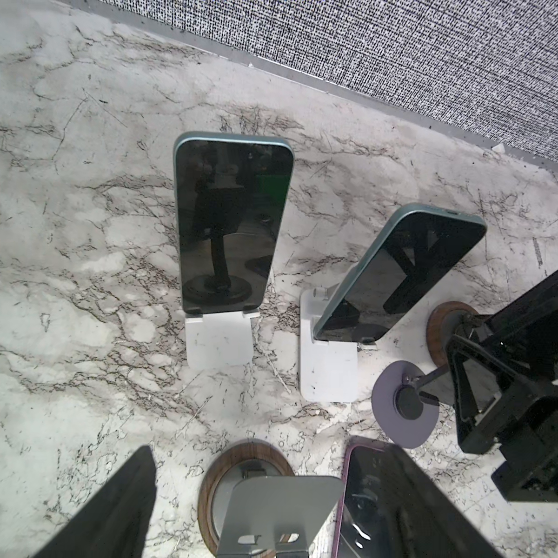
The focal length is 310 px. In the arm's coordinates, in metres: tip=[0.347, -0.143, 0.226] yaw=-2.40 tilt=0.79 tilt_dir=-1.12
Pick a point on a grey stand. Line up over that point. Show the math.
Grey stand: at (280, 508)
Spot straight below the gripper: (201, 405)
Gap right in the image ≈ 0.040 m
Gap up in the image ≈ -0.050 m
Image right, in the arm's axes = (cos(yaw), sin(yaw)) = (cos(-2.40), sin(-2.40)) = (-0.737, -0.675)
Image up, in the arm's axes = (-sin(yaw), cos(yaw)) = (0.675, -0.737)
Move = gap right * image right + gap up * image up = 0.040 * (-0.737, -0.675) + (-0.050) * (0.675, -0.737) = (-0.063, 0.010) m
New position = tip + move = (0.347, -0.143) + (-0.063, 0.010) = (0.284, -0.133) m
Distance to move = sqrt((-0.063)^2 + 0.010^2) = 0.064 m
Lined up before moving (within 0.02 m)? 0.064 >= 0.02, so no
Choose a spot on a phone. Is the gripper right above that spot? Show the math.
Phone: at (426, 237)
Spot straight below the gripper: (201, 405)
Gap right in the image ≈ 0.124 m
Gap up in the image ≈ 0.104 m
Image right, in the arm's axes = (cos(yaw), sin(yaw)) = (cos(-2.40), sin(-2.40)) = (-0.737, -0.675)
Image up, in the arm's axes = (-sin(yaw), cos(yaw)) = (0.675, -0.737)
Move = gap right * image right + gap up * image up = 0.124 * (-0.737, -0.675) + 0.104 * (0.675, -0.737) = (-0.021, -0.160) m
New position = tip + move = (0.347, -0.143) + (-0.021, -0.160) = (0.326, -0.303) m
Distance to move = sqrt((-0.021)^2 + (-0.160)^2) = 0.161 m
Lined up (within 0.02 m)? 0.161 >= 0.02, so no
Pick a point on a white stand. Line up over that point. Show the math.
White stand: at (218, 334)
Spot straight below the gripper: (201, 405)
Gap right in the image ≈ 0.012 m
Gap up in the image ≈ 0.062 m
Image right, in the arm's axes = (cos(yaw), sin(yaw)) = (cos(-2.40), sin(-2.40)) = (-0.737, -0.675)
Image up, in the arm's axes = (-sin(yaw), cos(yaw)) = (0.675, -0.737)
Move = gap right * image right + gap up * image up = 0.012 * (-0.737, -0.675) + 0.062 * (0.675, -0.737) = (0.033, -0.054) m
New position = tip + move = (0.347, -0.143) + (0.033, -0.054) = (0.380, -0.197) m
Distance to move = sqrt(0.033^2 + (-0.054)^2) = 0.063 m
Lined up before moving (within 0.02 m)? 0.063 >= 0.02, so no
